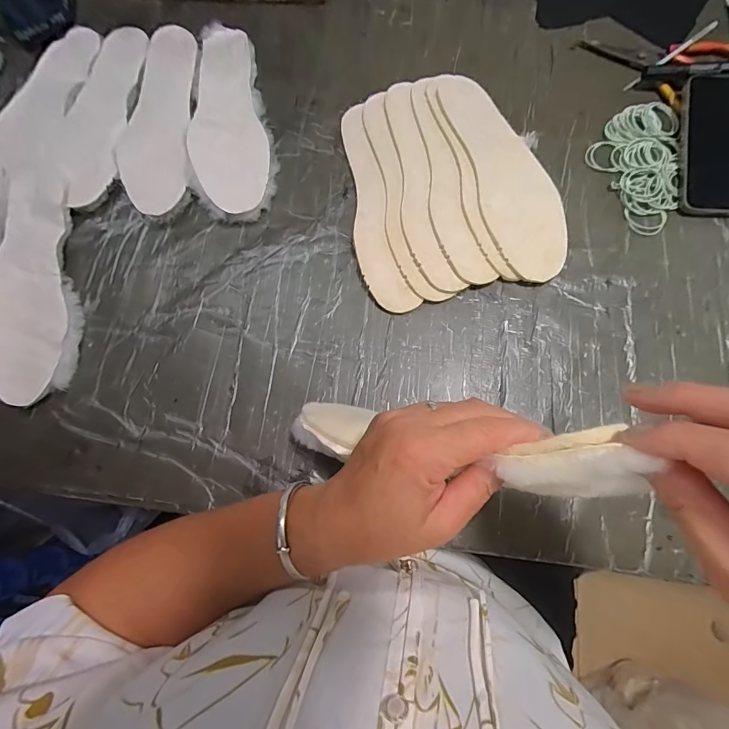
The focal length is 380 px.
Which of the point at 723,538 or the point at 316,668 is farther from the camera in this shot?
the point at 316,668

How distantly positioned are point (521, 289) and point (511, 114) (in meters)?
0.226

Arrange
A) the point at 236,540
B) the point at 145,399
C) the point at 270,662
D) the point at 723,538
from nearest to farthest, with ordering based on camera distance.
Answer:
1. the point at 723,538
2. the point at 270,662
3. the point at 236,540
4. the point at 145,399

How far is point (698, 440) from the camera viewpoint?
145 millimetres

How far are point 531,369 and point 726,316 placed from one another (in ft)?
0.672

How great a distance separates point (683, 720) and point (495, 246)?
106.3cm

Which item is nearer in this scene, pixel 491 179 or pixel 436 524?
pixel 436 524

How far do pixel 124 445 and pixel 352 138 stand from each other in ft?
1.434

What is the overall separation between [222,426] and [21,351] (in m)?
0.256

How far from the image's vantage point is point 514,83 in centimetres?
47.8

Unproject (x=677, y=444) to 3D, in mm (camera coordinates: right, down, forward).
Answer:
(122, 31, 150)

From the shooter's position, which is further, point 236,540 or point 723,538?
point 236,540

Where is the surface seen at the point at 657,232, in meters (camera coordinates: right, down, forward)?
(0.320, -0.144, 0.421)

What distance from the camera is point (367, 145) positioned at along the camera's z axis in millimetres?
462

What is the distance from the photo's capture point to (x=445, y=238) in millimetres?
415

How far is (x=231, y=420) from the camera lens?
0.406m

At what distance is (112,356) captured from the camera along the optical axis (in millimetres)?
425

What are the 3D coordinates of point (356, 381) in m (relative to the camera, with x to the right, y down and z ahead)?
(-0.008, 0.018, 0.408)

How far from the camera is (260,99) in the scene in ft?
1.612

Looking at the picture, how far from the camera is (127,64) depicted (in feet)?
1.671

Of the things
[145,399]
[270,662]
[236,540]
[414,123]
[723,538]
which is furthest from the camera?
[414,123]

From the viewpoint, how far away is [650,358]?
39.4 cm

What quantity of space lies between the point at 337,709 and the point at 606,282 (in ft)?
1.440
